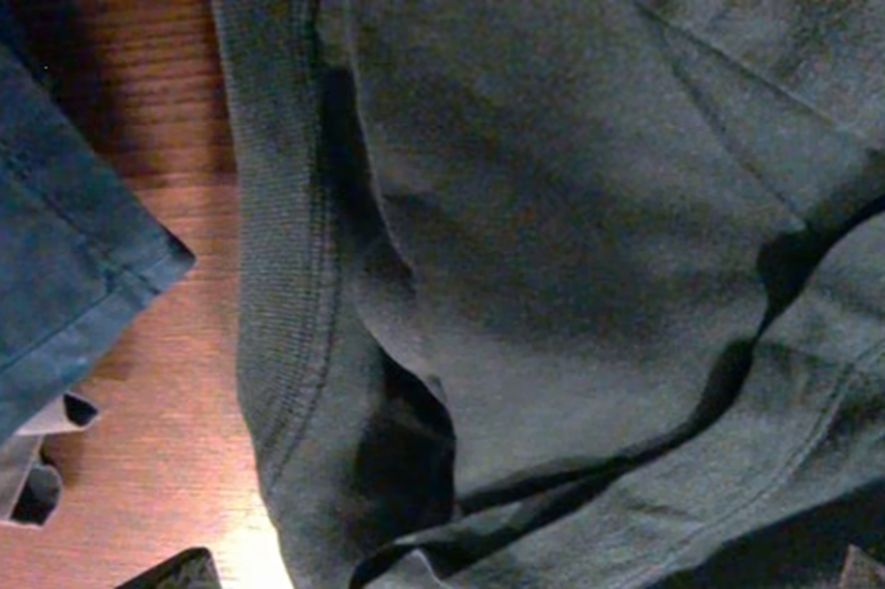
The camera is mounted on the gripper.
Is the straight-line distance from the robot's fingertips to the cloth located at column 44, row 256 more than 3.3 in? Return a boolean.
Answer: true
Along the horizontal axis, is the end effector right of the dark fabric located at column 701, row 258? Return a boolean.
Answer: false
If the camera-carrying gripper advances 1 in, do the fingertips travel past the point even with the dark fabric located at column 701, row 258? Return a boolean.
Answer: false
